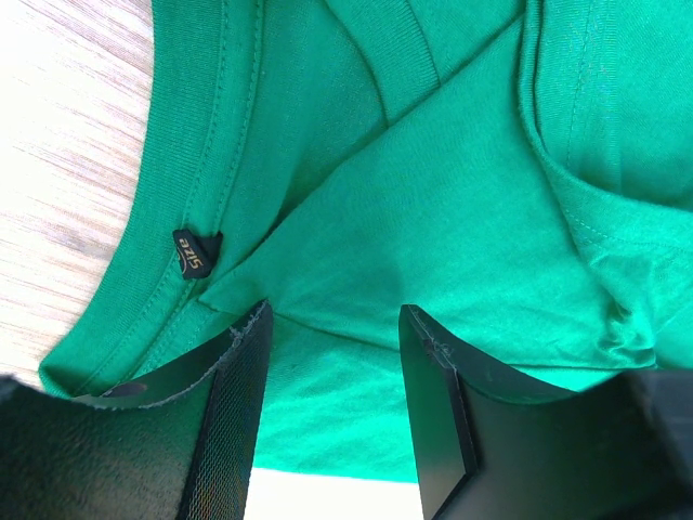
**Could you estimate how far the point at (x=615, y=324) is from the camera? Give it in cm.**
19.0 cm

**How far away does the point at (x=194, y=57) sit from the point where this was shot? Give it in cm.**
11.0 cm

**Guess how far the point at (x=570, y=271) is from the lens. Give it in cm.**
17.2 cm

